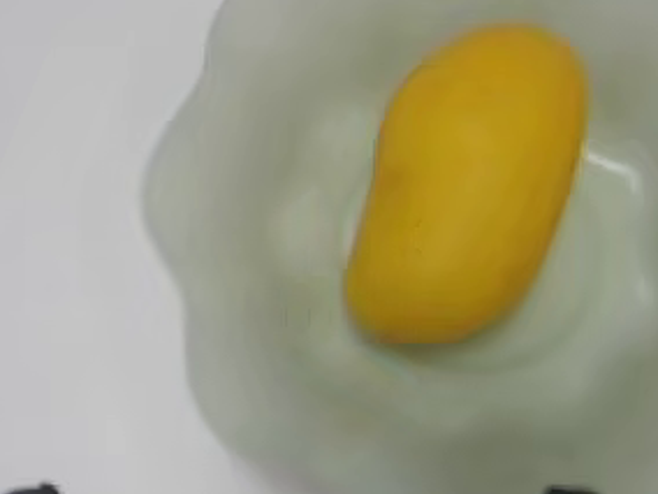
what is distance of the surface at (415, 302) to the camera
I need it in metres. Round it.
0.34 m.
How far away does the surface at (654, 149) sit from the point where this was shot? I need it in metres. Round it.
0.38 m.
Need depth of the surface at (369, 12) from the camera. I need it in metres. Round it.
0.38 m.
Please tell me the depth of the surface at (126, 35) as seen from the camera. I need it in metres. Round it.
0.41 m.
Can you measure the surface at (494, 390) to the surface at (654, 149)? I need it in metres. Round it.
0.10 m.
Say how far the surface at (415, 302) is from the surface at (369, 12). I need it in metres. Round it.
0.10 m.
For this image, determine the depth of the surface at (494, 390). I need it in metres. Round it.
0.38 m.
